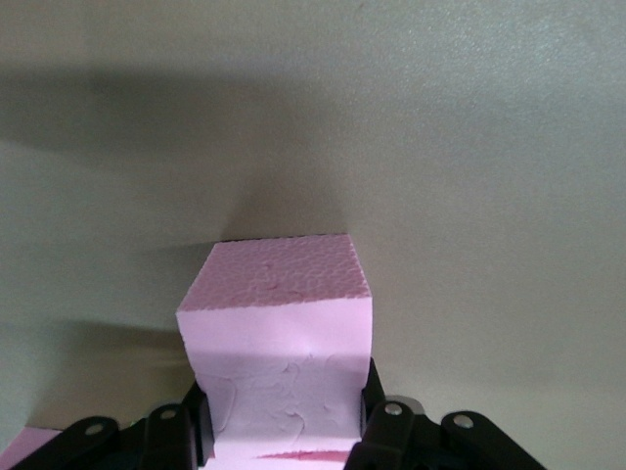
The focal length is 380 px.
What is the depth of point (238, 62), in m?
0.140
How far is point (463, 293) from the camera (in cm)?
18.0
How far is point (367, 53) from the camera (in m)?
0.139
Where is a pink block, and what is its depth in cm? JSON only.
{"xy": [275, 312], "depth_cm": 11.6}
